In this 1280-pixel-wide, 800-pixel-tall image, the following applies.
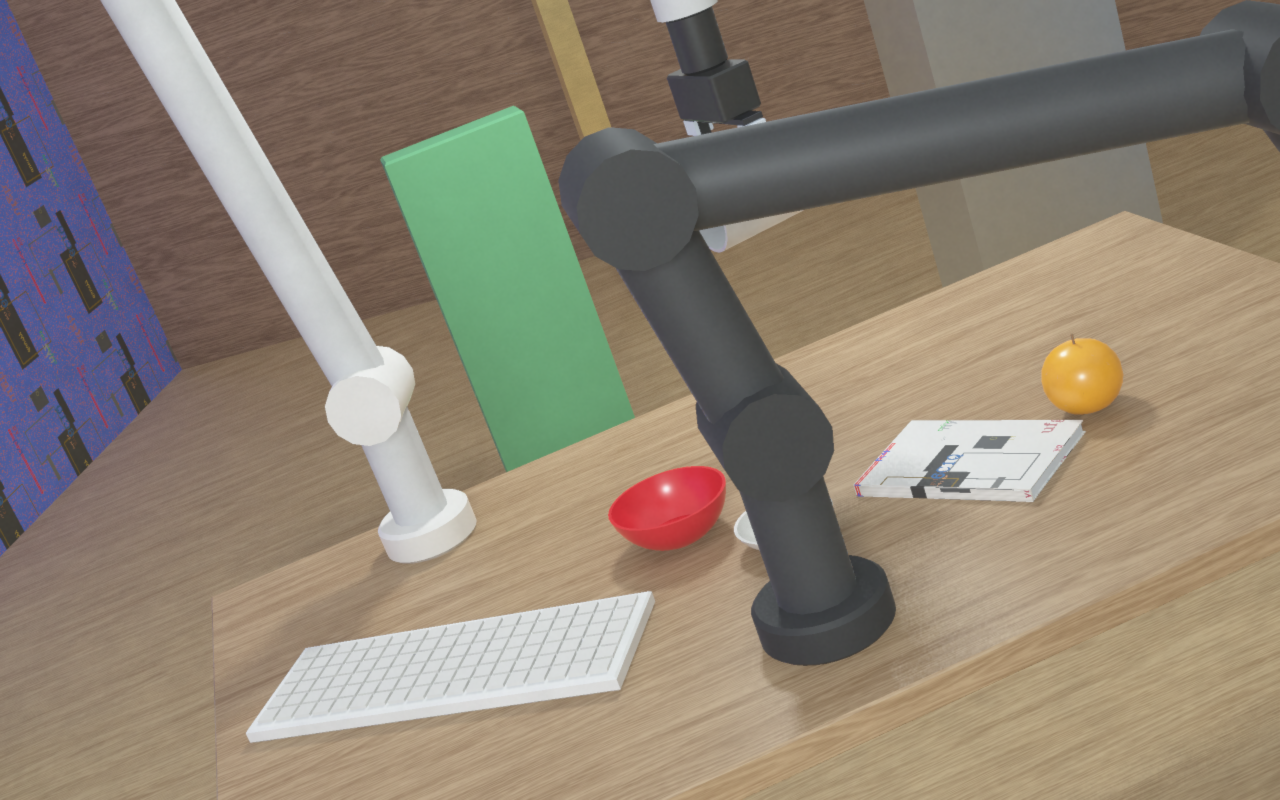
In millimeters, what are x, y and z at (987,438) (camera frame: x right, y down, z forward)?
(318, 35, 1469)

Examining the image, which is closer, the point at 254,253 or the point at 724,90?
the point at 724,90

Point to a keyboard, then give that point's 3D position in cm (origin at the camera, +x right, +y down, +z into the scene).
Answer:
(458, 668), at (-15.8, 23.3, 139.7)

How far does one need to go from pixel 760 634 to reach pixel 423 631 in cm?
36.1

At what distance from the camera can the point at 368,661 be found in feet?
4.786

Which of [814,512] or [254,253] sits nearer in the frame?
[814,512]

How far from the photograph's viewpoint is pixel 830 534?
1.235 meters

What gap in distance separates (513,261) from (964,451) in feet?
4.135

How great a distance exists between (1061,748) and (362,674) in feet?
3.219

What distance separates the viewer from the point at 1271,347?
58.07 inches

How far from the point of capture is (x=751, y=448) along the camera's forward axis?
3.863ft

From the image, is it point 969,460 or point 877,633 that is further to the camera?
point 969,460

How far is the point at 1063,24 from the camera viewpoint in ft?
9.301

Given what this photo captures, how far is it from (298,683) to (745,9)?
123.89 inches

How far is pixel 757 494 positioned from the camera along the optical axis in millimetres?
1190

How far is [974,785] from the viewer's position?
200.0 cm

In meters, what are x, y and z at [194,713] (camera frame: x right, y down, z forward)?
(-0.794, 0.559, 2.864)

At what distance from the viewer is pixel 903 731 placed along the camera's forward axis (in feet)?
7.041
